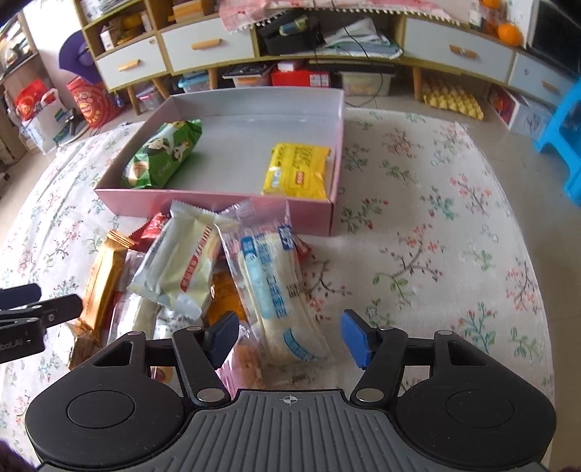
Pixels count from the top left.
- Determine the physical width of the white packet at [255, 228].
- The real width of the white packet at [255, 228] is roughly 4.0 centimetres.
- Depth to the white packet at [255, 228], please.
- From the lens, the white packet at [255, 228] is about 17.1 centimetres away.
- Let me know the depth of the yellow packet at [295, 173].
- In camera coordinates, the yellow packet at [295, 173] has a depth of 23.8 centimetres.
